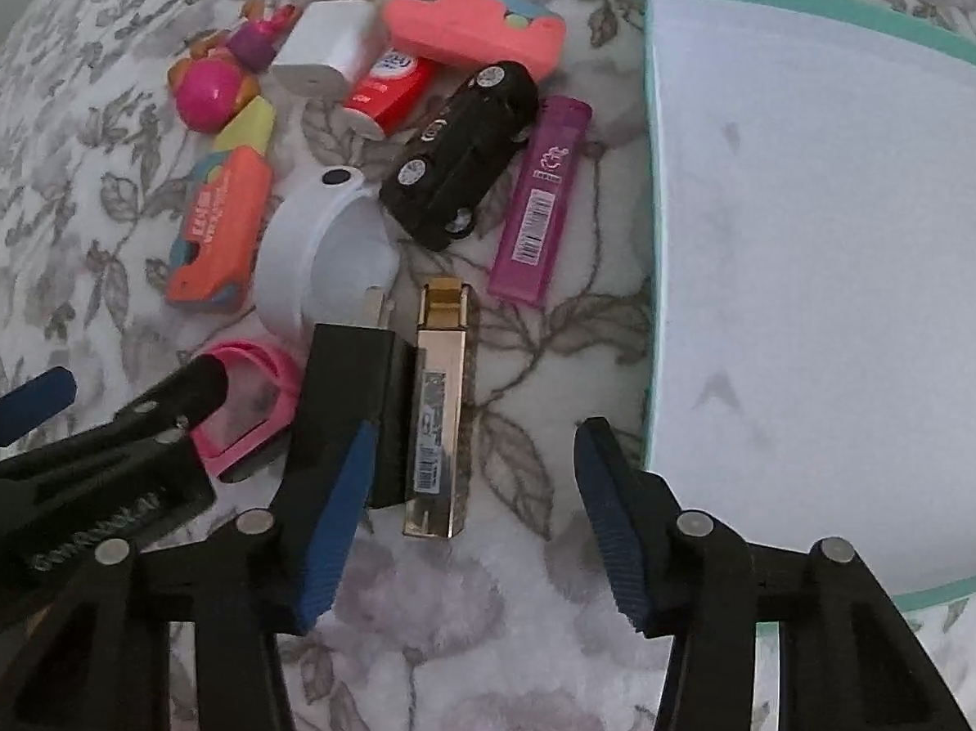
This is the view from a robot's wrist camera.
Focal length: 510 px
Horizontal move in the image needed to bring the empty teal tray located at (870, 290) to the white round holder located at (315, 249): left.
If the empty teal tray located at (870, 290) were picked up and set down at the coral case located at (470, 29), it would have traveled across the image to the left.
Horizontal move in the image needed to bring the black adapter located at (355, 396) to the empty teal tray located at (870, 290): right.
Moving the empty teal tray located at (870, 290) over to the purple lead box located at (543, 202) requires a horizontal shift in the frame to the left.
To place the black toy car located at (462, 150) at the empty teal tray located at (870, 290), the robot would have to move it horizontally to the right in the image.
